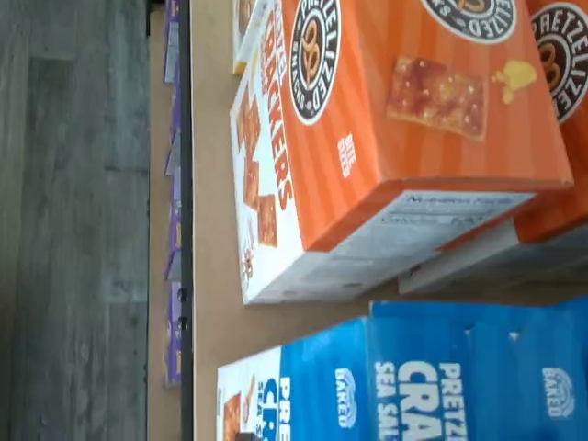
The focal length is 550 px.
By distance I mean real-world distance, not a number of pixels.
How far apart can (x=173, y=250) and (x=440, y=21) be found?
0.694 m

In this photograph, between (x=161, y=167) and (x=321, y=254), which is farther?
(x=161, y=167)

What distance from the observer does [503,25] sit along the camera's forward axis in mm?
196

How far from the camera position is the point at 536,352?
15.4 centimetres

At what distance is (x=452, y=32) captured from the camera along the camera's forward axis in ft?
0.610

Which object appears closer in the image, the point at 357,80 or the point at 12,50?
the point at 357,80

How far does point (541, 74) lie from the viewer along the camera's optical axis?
19.4cm

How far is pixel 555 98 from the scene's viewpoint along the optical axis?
247mm

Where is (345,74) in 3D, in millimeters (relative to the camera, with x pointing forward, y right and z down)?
(186, 15, -52)

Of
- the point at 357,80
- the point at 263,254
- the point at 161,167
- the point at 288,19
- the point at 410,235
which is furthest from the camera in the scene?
the point at 161,167

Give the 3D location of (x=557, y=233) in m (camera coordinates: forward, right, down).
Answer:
(0.260, 0.119, 0.002)

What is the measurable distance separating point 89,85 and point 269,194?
3.231ft

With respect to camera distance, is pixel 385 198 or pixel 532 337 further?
pixel 385 198

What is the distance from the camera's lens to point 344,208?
193 millimetres

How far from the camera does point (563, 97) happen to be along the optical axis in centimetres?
24.3

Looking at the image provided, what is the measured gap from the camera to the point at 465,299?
395 millimetres

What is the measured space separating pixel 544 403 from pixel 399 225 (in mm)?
81

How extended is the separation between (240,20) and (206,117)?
6.8 cm

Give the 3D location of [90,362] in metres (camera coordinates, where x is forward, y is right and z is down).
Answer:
(0.970, -0.368, 0.229)

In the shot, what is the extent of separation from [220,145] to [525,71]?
23.4 centimetres

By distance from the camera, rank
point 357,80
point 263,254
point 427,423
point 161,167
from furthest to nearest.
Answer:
point 161,167, point 263,254, point 357,80, point 427,423

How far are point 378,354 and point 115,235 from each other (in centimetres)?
98.3

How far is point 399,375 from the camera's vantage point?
0.460 feet
